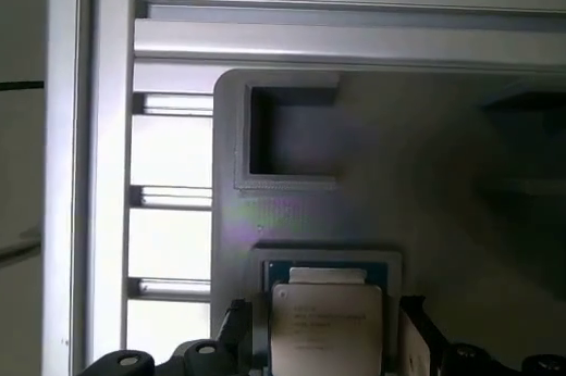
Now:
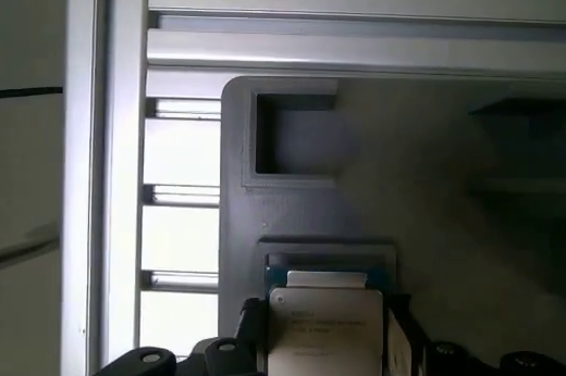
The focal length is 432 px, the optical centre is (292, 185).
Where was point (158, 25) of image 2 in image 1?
[146, 15]
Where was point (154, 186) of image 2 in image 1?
[142, 187]
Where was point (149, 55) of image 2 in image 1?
[136, 47]
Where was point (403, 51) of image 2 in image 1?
[408, 43]
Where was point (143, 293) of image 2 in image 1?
[130, 302]
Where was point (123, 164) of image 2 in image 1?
[109, 164]
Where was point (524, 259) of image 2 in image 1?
[538, 265]
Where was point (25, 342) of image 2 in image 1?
[21, 344]
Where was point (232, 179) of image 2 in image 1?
[225, 181]
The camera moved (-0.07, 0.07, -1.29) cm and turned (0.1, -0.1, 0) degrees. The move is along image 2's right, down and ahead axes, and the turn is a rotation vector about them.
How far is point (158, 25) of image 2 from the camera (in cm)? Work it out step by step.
Same point in image 1: (146, 15)
Lens distortion: small
Without the rotation = (146, 15) rotated by (-0.1, 0.1, 0) degrees = (147, 16)
Shift in x = 147 - 158 = -11 px
Pixels from centre = 147 - 292 = -145 px
Depth = (focal length * move right - pixels from centre * move ahead) / shift = (432 * (-0.07) - (-145) * (-1.29)) / (-11) = (-30.24 - 187.05) / (-11) = -217.29 / (-11) = 19.8 cm
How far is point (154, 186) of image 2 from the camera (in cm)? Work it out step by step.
Same point in image 1: (142, 187)
Lens distortion: small
Without the rotation = (142, 187) rotated by (-0.1, 0.1, 0) degrees = (143, 188)
Shift in x = 143 - 154 = -11 px
Pixels from centre = 143 - 292 = -149 px
Depth = (focal length * move right - pixels from centre * move ahead) / shift = (432 * (-0.07) - (-149) * (-1.29)) / (-11) = (-30.24 - 192.21) / (-11) = -222.45 / (-11) = 20.2 cm
